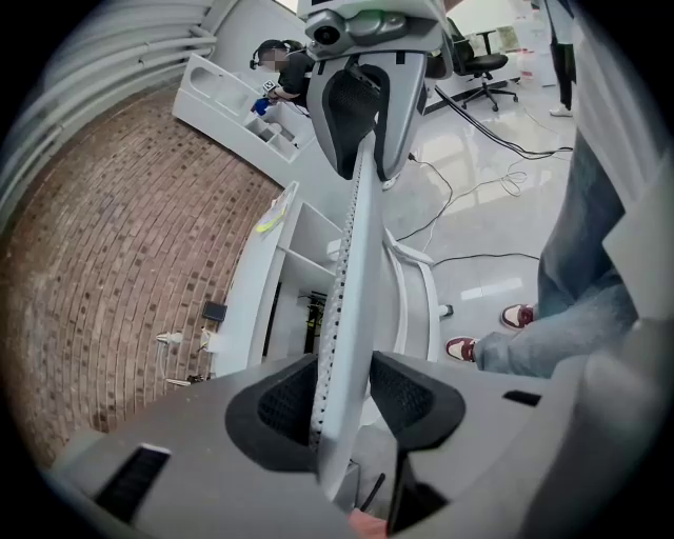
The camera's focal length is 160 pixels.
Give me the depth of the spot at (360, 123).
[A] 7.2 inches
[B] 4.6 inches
[B]
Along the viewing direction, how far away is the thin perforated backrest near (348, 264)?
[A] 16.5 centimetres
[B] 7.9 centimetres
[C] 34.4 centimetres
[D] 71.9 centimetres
[B]
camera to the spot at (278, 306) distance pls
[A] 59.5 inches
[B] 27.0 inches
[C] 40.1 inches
[C]
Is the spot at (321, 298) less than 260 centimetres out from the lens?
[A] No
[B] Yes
[B]
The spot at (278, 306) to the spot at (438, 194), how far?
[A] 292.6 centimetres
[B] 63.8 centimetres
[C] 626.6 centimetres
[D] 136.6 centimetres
[D]
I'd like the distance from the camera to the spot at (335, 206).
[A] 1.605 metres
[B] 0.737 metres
[A]
